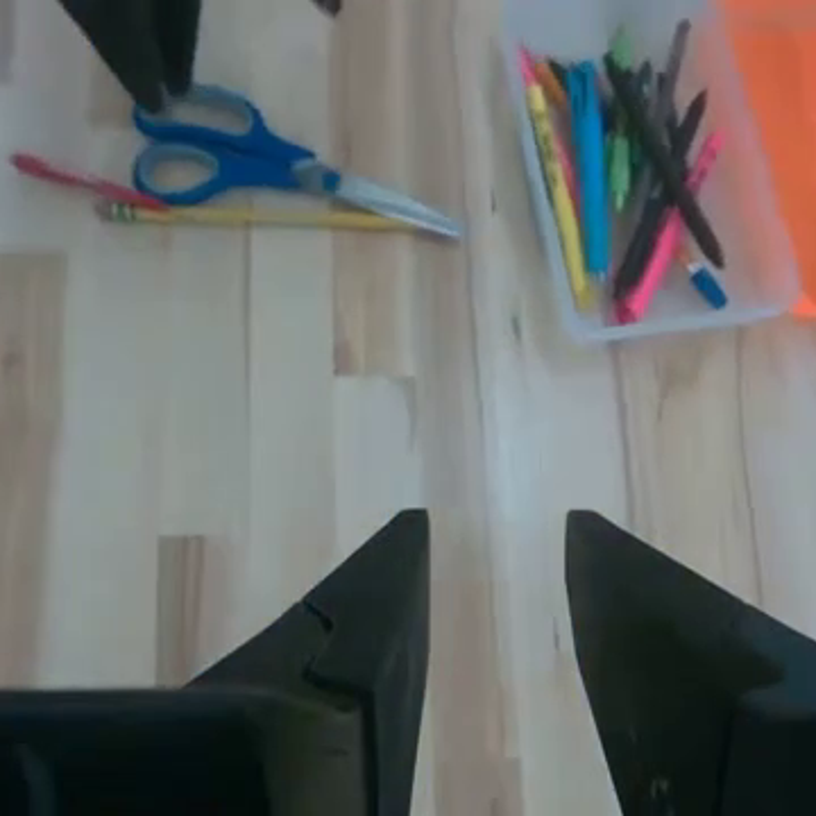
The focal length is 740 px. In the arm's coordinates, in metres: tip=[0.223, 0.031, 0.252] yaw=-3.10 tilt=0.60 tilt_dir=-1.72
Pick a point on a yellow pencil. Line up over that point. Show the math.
Yellow pencil: pixel (545, 134)
Where the gripper would land: (381, 571)
Error right in the picture ≈ 0.089 m
Error up in the picture ≈ 0.245 m
Picture right, in the arm's axes = (cos(yaw), sin(yaw)) = (cos(-3.10), sin(-3.10)) = (-0.999, -0.042)
Picture up, in the arm's axes = (-sin(yaw), cos(yaw)) = (0.042, -0.999)
Move = error right × picture right + error up × picture up = 0.089 × (-0.999, -0.042) + 0.245 × (0.042, -0.999) = (-0.079, -0.248) m
Target = tip + move = (0.223, 0.031) + (-0.079, -0.248) = (0.144, -0.217) m
Distance to move = √((-0.079)² + (-0.248)²) = 0.260 m
Lined up before moving (within 0.02 m)? 0.260 ≥ 0.02, so no
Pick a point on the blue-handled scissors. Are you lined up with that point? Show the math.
Blue-handled scissors: pixel (252, 159)
Where the gripper would land: (381, 571)
Error right in the picture ≈ -0.076 m
Error up in the picture ≈ 0.223 m
Picture right, in the arm's axes = (cos(yaw), sin(yaw)) = (cos(-3.10), sin(-3.10)) = (-0.999, -0.042)
Picture up, in the arm's axes = (-sin(yaw), cos(yaw)) = (0.042, -0.999)
Move = error right × picture right + error up × picture up = -0.076 × (-0.999, -0.042) + 0.223 × (0.042, -0.999) = (0.085, -0.220) m
Target = tip + move = (0.223, 0.031) + (0.085, -0.220) = (0.308, -0.189) m
Distance to move = √(0.085² + (-0.220)²) = 0.236 m
Lined up (within 0.02 m)? 0.236 ≥ 0.02, so no
